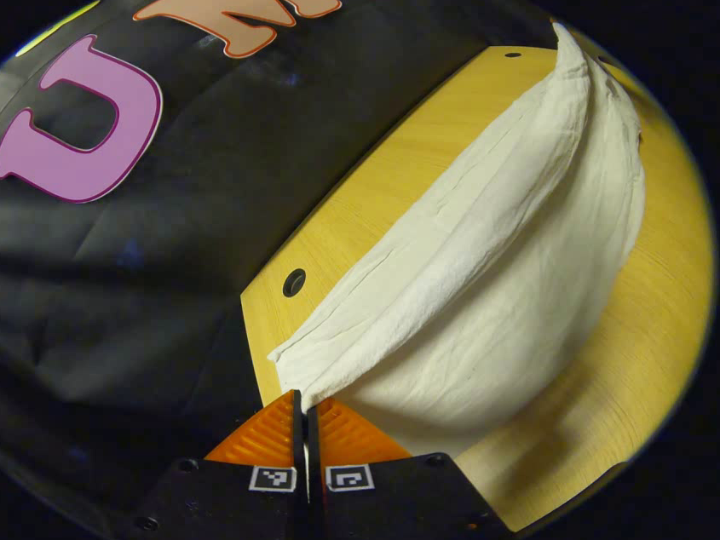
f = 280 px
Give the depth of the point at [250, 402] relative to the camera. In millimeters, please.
Approximately 598 millimeters

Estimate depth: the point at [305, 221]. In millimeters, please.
Approximately 535 millimeters

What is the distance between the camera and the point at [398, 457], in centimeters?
Approximately 7.1 centimeters

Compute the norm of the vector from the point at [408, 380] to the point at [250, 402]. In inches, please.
Approximately 25.5 inches

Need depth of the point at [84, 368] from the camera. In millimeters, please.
Approximately 306 millimeters

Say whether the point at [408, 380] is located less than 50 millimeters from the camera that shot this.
No

